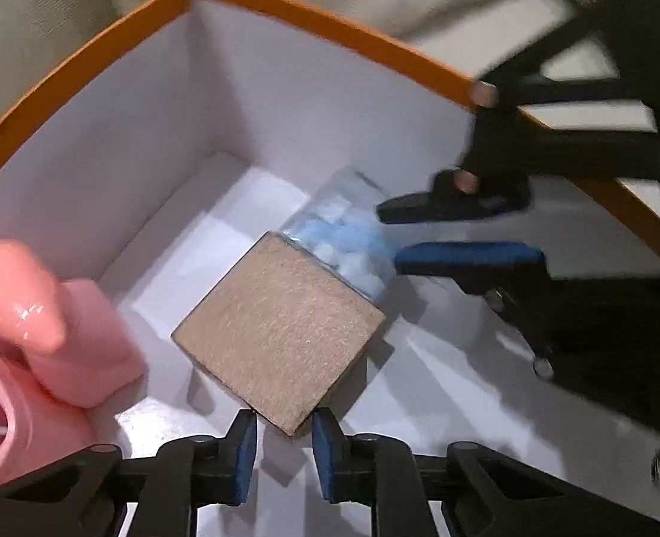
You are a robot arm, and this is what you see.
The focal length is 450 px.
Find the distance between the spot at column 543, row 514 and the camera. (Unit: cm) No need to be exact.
Approximately 6 centimeters.

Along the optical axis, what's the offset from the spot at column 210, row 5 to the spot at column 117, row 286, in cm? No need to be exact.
About 5 centimeters further away.

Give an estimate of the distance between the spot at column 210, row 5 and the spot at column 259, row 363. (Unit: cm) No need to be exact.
Somewhere around 14 centimeters.

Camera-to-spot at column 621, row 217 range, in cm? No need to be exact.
Roughly 13 centimeters.

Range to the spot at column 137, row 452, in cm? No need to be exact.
Close to 17 centimeters.

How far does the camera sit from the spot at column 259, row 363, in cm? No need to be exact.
Maybe 15 centimeters.

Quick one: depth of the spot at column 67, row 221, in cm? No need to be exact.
16 centimeters.

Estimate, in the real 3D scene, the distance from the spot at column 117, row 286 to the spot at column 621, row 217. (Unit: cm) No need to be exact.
Approximately 22 centimeters.

